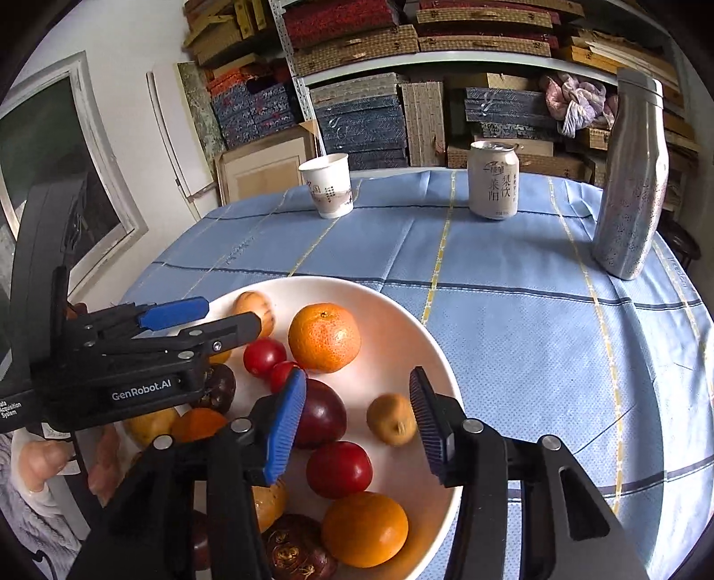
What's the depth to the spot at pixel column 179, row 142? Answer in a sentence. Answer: It's roughly 103.6 cm from the lens.
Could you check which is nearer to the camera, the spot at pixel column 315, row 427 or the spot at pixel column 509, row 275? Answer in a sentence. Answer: I'd say the spot at pixel column 315, row 427.
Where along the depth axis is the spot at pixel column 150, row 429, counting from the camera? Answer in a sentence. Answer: That's 13.2 cm.
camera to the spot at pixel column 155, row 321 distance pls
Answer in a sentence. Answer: The depth is 16.1 cm.
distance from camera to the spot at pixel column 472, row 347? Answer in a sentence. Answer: Its depth is about 18.4 cm.
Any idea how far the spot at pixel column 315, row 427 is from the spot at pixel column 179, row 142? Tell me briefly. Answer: Straight line: 159.3 cm.
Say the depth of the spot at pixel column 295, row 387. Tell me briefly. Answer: Close to 10.2 cm.
